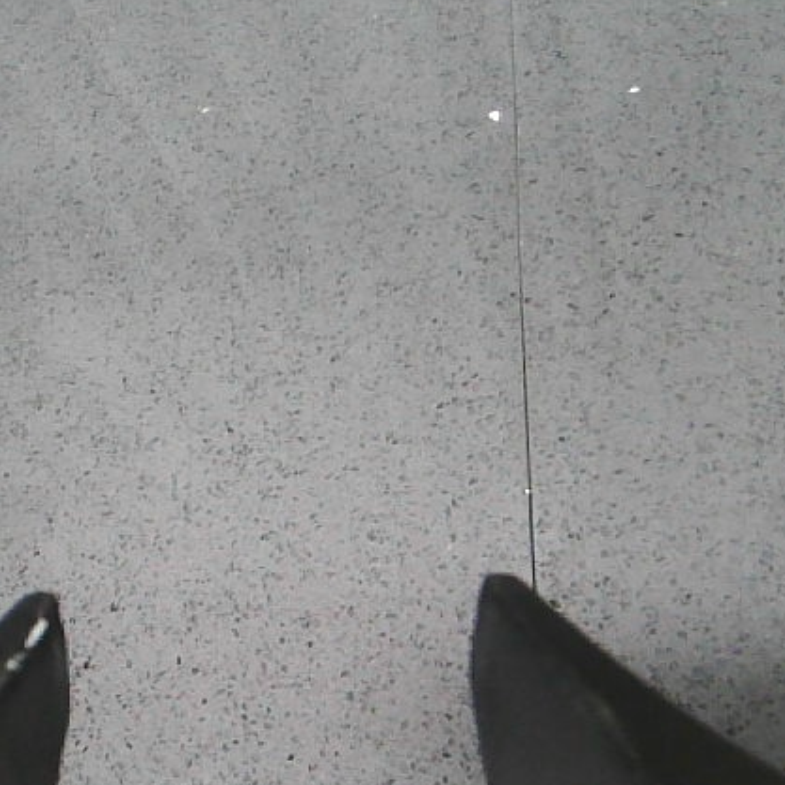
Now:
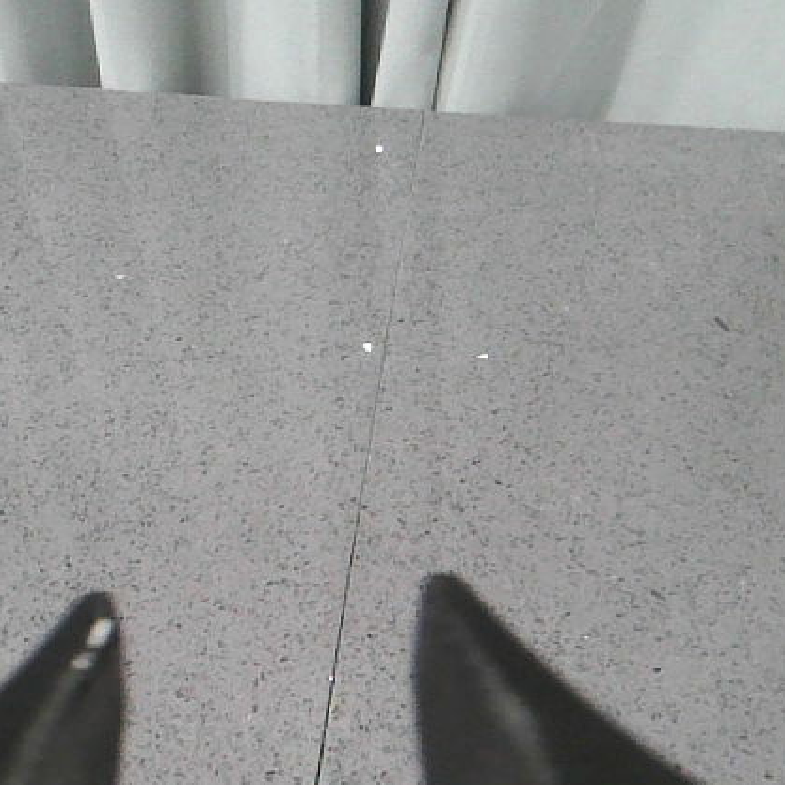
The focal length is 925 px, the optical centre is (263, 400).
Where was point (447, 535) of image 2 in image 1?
[628, 310]
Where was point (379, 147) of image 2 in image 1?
out of view
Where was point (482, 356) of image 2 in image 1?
[633, 90]
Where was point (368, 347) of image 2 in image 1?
[495, 115]
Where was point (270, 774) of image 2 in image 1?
hidden
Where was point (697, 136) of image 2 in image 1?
out of view
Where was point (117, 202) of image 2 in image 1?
[183, 26]
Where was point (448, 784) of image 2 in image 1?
on the gripper
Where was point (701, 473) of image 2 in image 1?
out of view
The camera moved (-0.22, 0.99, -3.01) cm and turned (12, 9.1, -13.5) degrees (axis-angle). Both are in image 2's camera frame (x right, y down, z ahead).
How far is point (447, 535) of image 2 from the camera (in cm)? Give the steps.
Match in image 1: (628, 310)
Lens distortion: small
With the camera's turn undone = (628, 310) rotated by (-12, -9.1, 13.5) degrees = (459, 571)
Shift in y = 571 - 535 = 36 px
Pixels from centre = 571 - 400 = 171 px
Depth = (focal length * move down - pixels from centre * move ahead) / shift = (925 * 0.99 - 171 * (-3.01)) / 36 = (915.75 - (-514.71)) / 36 = 1430.46 / 36 = 39.7 cm
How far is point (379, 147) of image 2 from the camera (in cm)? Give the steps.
Match in image 1: out of view, so can't triangulate
Depth: about 60.5 cm
